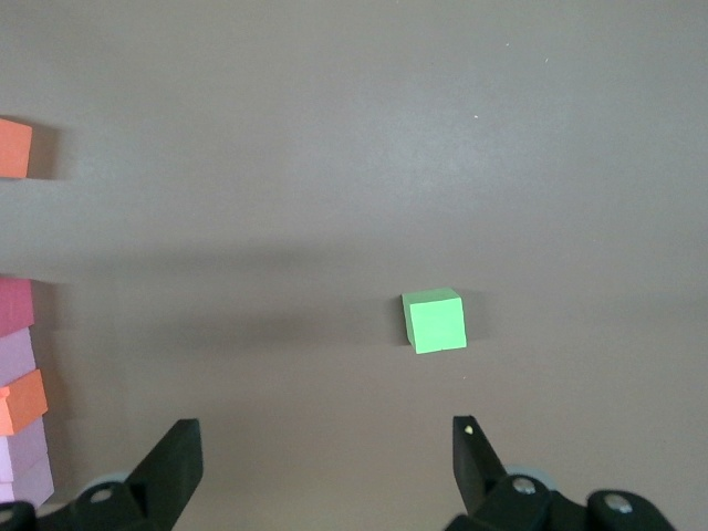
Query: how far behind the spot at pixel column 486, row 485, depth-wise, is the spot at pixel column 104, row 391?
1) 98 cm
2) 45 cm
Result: 2) 45 cm
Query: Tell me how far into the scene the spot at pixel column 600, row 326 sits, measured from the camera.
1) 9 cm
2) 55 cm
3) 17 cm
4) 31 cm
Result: 2) 55 cm
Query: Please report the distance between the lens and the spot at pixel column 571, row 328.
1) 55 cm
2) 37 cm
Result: 1) 55 cm
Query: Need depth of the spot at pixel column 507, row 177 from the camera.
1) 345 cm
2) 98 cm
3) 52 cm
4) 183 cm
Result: 3) 52 cm
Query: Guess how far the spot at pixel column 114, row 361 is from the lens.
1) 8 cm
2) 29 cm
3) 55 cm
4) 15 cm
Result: 3) 55 cm
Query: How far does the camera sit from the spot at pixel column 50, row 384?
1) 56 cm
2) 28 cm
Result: 1) 56 cm
